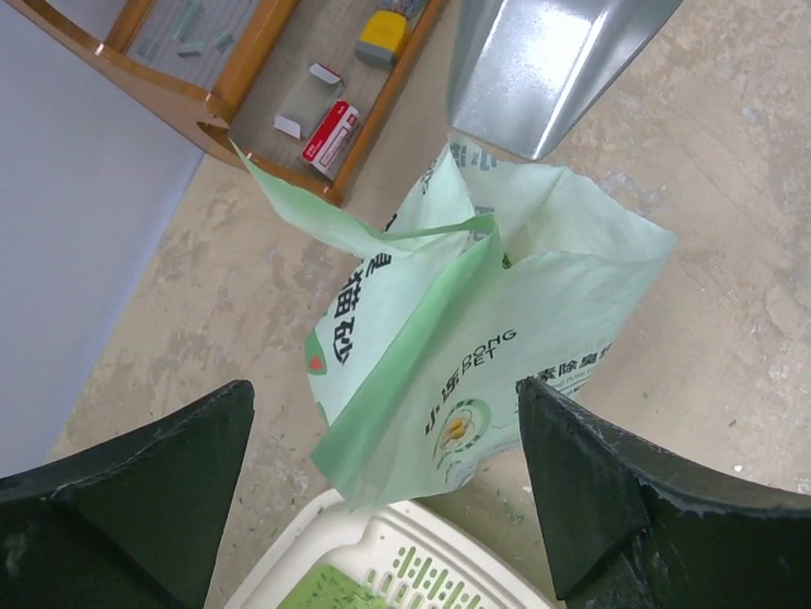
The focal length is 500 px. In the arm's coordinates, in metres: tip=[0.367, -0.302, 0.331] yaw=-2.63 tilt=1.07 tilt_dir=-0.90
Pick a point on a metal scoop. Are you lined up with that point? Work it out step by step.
Metal scoop: pixel (534, 62)
Where the gripper would land, going straight down: (409, 395)
Error right in the picture ≈ 0.050 m
Error up in the picture ≈ 0.148 m
Picture right, in the arm's axes = (cos(yaw), sin(yaw)) = (cos(-2.63), sin(-2.63)) = (-0.872, -0.490)
Picture up, in the arm's axes = (-sin(yaw), cos(yaw)) = (0.490, -0.872)
Move = error right × picture right + error up × picture up = 0.050 × (-0.872, -0.490) + 0.148 × (0.490, -0.872) = (0.029, -0.154) m
Target = tip + move = (0.367, -0.302) + (0.029, -0.154) = (0.396, -0.456) m
Length of the move = √(0.029² + (-0.154)²) = 0.157 m
Lined up (within 0.02 m)? 0.157 ≥ 0.02, so no
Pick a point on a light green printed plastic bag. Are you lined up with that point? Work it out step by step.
Light green printed plastic bag: pixel (508, 272)
Where the gripper would land, going straight down: (409, 395)
Error right in the picture ≈ 0.034 m
Error up in the picture ≈ 0.052 m
Picture right, in the arm's axes = (cos(yaw), sin(yaw)) = (cos(-2.63), sin(-2.63)) = (-0.872, -0.490)
Picture up, in the arm's axes = (-sin(yaw), cos(yaw)) = (0.490, -0.872)
Move = error right × picture right + error up × picture up = 0.034 × (-0.872, -0.490) + 0.052 × (0.490, -0.872) = (-0.004, -0.062) m
Target = tip + move = (0.367, -0.302) + (-0.004, -0.062) = (0.363, -0.364) m
Length of the move = √((-0.004)² + (-0.062)²) = 0.062 m
Lined up (within 0.02 m)? 0.062 ≥ 0.02, so no
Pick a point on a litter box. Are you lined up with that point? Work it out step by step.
Litter box: pixel (398, 557)
Where the gripper would land, going straight down: (409, 395)
Error right in the picture ≈ -0.064 m
Error up in the picture ≈ -0.106 m
Picture right, in the arm's axes = (cos(yaw), sin(yaw)) = (cos(-2.63), sin(-2.63)) = (-0.872, -0.490)
Picture up, in the arm's axes = (-sin(yaw), cos(yaw)) = (0.490, -0.872)
Move = error right × picture right + error up × picture up = -0.064 × (-0.872, -0.490) + (-0.106) × (0.490, -0.872) = (0.004, 0.124) m
Target = tip + move = (0.367, -0.302) + (0.004, 0.124) = (0.371, -0.178) m
Length of the move = √(0.004² + 0.124²) = 0.124 m
Lined up (within 0.02 m)? 0.124 ≥ 0.02, so no
